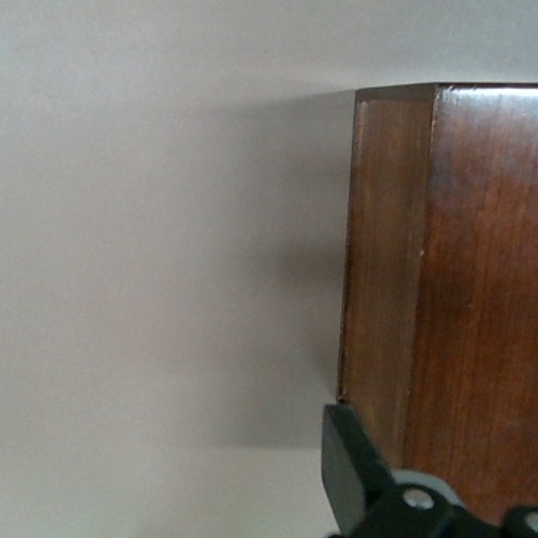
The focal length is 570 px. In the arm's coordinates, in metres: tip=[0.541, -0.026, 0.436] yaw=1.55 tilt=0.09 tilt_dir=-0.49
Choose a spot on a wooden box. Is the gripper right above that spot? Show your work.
Wooden box: pixel (496, 374)
Going straight down, the gripper lands at: (199, 210)
Gap right in the image ~ 0.219 m
Gap up in the image ~ -0.090 m
Image right, in the arm's axes = (cos(yaw), sin(yaw)) = (cos(1.55), sin(1.55)) = (0.021, 1.000)
Image up, in the arm's axes = (-sin(yaw), cos(yaw)) = (-1.000, 0.021)
Move = gap right * image right + gap up * image up = 0.219 * (0.021, 1.000) + (-0.090) * (-1.000, 0.021) = (0.095, 0.217) m
Goal = tip + move = (0.541, -0.026) + (0.095, 0.217) = (0.636, 0.191) m
Distance to move = sqrt(0.095**2 + 0.217**2) = 0.237 m
Lined up (within 0.02 m)? 0.237 >= 0.02, so no
